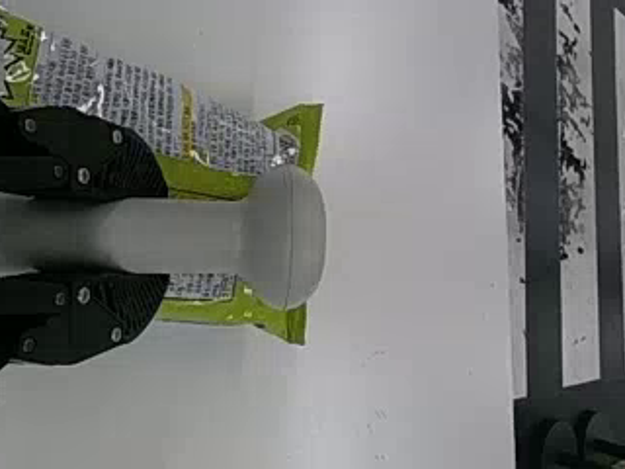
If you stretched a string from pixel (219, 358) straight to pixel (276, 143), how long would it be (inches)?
Roughly 5.9 in in a straight line.
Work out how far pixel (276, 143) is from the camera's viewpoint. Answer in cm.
26.0 cm or so.
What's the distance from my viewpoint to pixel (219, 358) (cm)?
Somewhere near 29.2 cm.
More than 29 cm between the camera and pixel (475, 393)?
yes
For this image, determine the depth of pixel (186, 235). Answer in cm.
Maybe 18.7 cm.
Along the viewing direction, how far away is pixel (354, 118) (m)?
Looks like 0.379 m.
